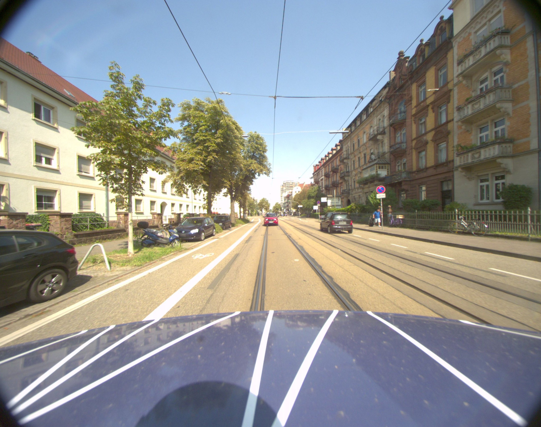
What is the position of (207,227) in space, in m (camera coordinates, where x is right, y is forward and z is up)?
(-4.34, 12.95, -0.85)

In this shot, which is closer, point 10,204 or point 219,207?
point 10,204

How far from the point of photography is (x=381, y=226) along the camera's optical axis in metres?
17.1

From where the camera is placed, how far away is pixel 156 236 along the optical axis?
8.79 meters

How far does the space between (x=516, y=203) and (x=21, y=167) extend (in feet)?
102

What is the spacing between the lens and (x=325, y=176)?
5689 centimetres

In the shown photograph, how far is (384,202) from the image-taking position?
18.5m

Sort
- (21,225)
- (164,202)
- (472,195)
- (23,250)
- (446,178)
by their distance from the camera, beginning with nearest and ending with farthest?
(23,250) < (21,225) < (472,195) < (446,178) < (164,202)

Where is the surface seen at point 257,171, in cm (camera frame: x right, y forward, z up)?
(-185, 2555, 586)

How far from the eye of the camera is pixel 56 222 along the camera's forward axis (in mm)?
8260

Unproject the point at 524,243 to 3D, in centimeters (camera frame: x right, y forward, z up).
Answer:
(1039, 780, -112)

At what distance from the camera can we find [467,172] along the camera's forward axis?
15.6 metres

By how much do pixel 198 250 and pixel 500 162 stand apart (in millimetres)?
20452

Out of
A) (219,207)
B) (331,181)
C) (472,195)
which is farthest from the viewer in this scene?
(219,207)

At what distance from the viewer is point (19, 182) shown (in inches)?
455

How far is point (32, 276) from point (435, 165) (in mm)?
26678

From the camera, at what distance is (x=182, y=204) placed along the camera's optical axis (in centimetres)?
3343

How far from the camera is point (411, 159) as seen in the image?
874 inches

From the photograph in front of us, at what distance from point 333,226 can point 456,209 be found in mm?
7019

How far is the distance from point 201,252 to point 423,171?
24.0 m

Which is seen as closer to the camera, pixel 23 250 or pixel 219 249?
pixel 23 250

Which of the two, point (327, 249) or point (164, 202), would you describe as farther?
point (164, 202)

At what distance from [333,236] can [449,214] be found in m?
9.34
